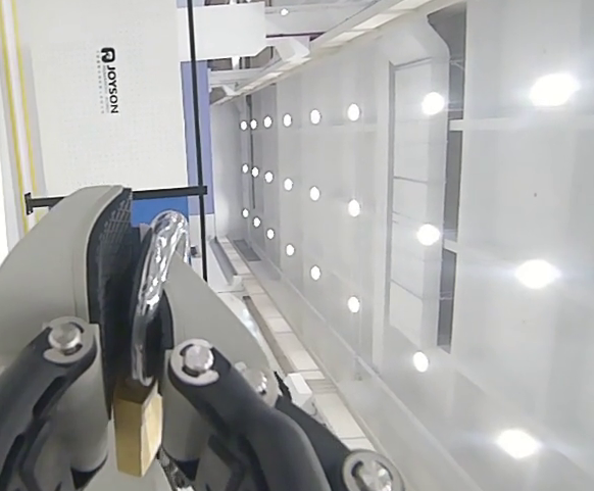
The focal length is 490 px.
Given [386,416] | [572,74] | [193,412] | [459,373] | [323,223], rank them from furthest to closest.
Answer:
[323,223] → [386,416] → [459,373] → [572,74] → [193,412]

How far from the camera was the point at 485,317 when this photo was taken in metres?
5.392

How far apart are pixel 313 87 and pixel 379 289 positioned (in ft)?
9.499

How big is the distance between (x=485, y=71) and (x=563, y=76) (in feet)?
2.321

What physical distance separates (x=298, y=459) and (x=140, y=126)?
9.515ft

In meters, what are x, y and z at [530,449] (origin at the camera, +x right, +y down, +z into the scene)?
(2.070, 1.856, 5.136)

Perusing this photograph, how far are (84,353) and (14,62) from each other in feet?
9.878

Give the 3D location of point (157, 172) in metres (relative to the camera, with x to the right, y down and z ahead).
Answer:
(-0.815, -0.447, 2.866)

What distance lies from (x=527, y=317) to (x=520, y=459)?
135.1 centimetres

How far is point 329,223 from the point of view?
7.106 metres

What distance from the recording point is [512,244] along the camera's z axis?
5111mm

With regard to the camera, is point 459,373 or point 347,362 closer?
point 459,373

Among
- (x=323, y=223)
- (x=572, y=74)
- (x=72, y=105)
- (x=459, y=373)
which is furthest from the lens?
(x=323, y=223)

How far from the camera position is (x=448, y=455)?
5815 mm

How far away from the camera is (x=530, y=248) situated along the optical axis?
497.7cm

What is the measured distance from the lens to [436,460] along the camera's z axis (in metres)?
5.914

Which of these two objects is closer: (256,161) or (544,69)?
(544,69)

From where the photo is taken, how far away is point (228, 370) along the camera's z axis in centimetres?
9.3

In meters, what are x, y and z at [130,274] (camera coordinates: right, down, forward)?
(-0.040, 0.007, 0.116)

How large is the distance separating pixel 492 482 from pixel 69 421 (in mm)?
6145

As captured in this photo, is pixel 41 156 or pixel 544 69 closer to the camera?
pixel 41 156

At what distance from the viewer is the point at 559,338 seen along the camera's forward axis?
190.67 inches

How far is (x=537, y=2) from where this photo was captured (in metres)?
4.664
